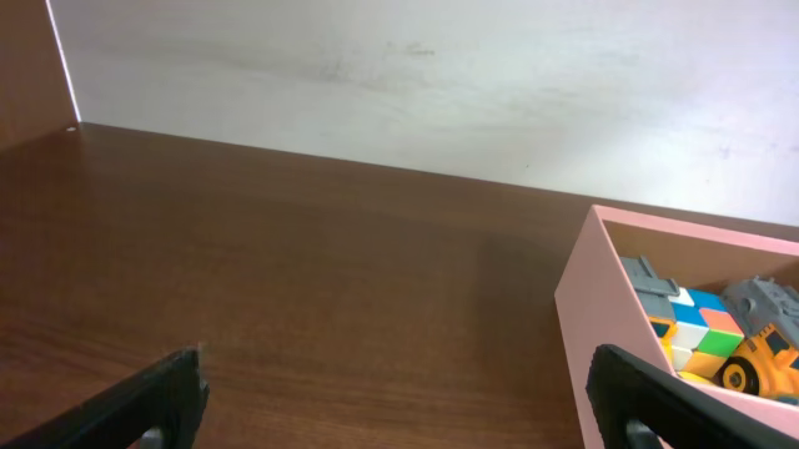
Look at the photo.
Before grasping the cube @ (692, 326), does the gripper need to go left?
No.

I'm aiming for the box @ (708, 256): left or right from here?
Right.

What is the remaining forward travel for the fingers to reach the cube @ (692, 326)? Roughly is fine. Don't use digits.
Seventeen centimetres.

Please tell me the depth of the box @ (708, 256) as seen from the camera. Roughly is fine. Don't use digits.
Thirty-five centimetres.

